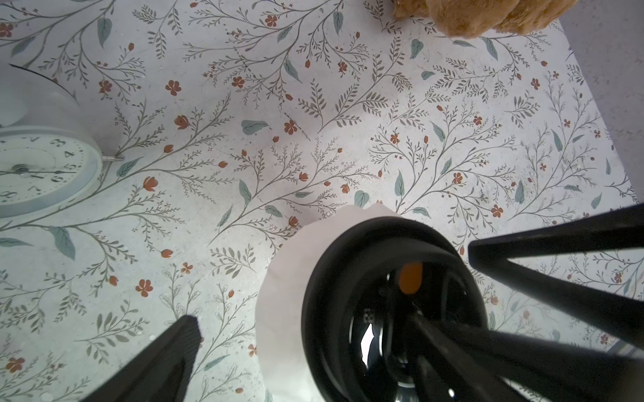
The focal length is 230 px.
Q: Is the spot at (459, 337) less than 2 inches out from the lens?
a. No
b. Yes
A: a
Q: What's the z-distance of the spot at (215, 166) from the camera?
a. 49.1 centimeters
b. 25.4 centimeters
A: b
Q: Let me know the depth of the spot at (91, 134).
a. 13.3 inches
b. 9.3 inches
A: b
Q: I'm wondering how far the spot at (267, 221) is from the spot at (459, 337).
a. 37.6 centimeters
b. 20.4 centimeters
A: b
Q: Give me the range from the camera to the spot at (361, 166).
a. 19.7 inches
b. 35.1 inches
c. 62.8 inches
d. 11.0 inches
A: d
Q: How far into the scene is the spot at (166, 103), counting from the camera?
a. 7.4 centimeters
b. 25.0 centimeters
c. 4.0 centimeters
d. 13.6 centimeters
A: b
